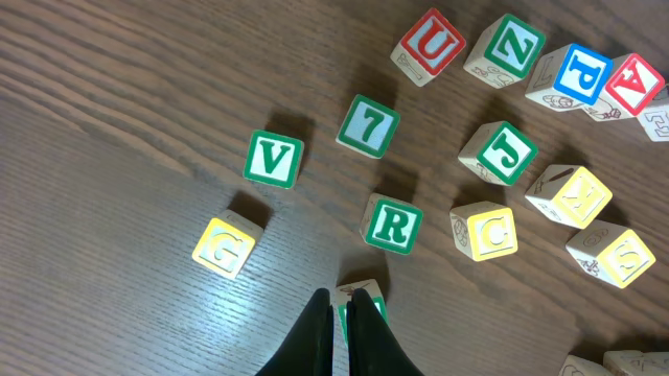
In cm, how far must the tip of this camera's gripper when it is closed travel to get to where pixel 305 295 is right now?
15.5

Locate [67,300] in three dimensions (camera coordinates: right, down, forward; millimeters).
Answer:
(-189, 79, 235)

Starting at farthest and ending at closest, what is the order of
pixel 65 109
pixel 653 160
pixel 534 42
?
pixel 653 160
pixel 65 109
pixel 534 42

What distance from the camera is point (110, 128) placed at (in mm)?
225

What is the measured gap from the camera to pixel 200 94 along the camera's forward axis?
22.5 cm

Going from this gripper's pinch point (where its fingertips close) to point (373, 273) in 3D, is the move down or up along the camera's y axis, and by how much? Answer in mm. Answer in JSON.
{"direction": "down", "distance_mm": 27}

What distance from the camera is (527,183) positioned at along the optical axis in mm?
241

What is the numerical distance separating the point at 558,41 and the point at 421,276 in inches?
7.45

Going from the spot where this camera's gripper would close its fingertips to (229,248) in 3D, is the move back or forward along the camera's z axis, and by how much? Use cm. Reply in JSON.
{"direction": "forward", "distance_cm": 11.0}

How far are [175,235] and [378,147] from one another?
0.152 meters

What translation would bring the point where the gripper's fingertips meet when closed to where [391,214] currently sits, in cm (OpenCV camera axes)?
(3.4, -1.8, 11.3)

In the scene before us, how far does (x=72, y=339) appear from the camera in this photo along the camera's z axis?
0.238 metres

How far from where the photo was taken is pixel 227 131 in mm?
228

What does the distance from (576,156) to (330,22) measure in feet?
0.644

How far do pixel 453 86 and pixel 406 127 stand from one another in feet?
0.141

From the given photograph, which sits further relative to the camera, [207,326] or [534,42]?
[207,326]

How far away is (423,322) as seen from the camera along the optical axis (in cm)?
24.8

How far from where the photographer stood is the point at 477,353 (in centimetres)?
25.2

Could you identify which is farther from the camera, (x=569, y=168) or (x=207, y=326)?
(x=207, y=326)

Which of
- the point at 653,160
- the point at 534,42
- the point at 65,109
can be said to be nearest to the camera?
the point at 534,42

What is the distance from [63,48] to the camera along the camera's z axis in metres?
0.219

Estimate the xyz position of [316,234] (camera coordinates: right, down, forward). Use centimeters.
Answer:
(-1.5, 3.2, 23.8)

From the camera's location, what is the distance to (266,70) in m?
0.226

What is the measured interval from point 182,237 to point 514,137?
0.746ft

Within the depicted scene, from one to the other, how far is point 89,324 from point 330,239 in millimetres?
181

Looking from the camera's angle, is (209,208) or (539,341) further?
(539,341)

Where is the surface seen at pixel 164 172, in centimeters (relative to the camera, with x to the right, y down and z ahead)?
(-11.7, -1.1, 22.9)
